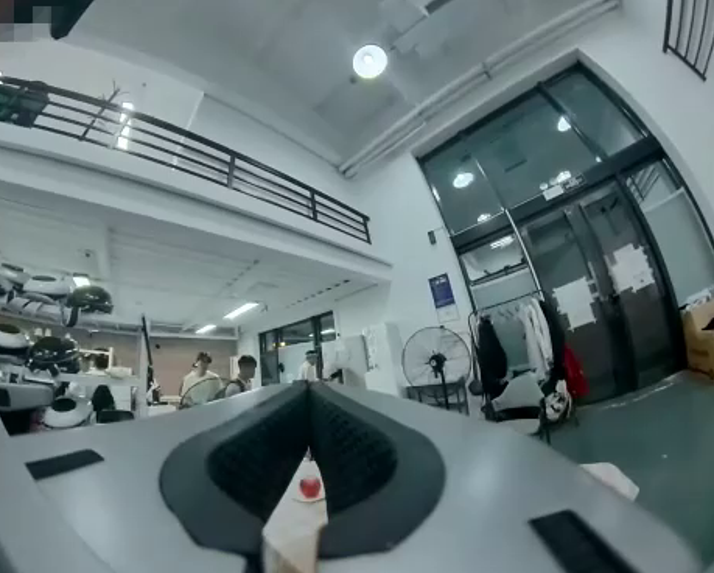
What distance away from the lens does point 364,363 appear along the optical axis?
12.374 ft

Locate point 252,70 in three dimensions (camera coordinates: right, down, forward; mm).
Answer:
(-1726, -3953, 3013)

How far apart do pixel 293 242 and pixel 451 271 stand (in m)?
2.407

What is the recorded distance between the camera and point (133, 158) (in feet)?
4.198

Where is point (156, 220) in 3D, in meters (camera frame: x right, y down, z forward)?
(-1.634, -0.534, 1.453)

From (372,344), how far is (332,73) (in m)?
5.003

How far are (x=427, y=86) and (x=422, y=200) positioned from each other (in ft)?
8.230

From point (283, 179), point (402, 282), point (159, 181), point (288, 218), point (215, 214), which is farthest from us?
point (402, 282)

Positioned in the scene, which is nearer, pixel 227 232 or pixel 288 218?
pixel 227 232

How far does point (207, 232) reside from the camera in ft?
5.923

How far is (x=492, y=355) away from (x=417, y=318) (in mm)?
1227

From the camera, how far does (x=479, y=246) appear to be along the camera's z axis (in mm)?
3671

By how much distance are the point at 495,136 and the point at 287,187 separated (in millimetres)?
3832

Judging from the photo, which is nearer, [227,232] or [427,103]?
[227,232]

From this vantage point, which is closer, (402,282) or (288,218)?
(288,218)

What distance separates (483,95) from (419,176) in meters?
1.935

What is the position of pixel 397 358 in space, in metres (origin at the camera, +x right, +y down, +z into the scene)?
(0.642, 1.121, 3.668)

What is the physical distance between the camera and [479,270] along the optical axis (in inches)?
143.67

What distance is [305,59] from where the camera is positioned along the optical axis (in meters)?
3.110

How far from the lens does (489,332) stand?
10.343 ft

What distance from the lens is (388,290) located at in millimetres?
4201

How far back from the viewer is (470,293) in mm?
3660

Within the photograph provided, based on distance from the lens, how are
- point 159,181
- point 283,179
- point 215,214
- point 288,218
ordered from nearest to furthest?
point 159,181
point 215,214
point 288,218
point 283,179
